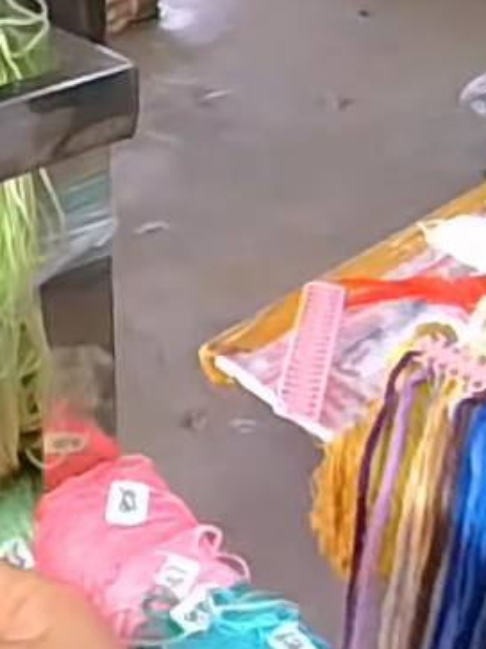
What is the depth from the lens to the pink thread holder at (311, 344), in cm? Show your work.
Edges: (326, 281), (295, 421)
Physical size across the view ≈ 19.3 cm
Size in the image = √((326 - 295)² + (421 - 281)²) = 143 px
Focal length ≈ 1070 px
Distance = focal length × physical size / size in the image = 1070 × 19.3 / 143 = 144.4 cm
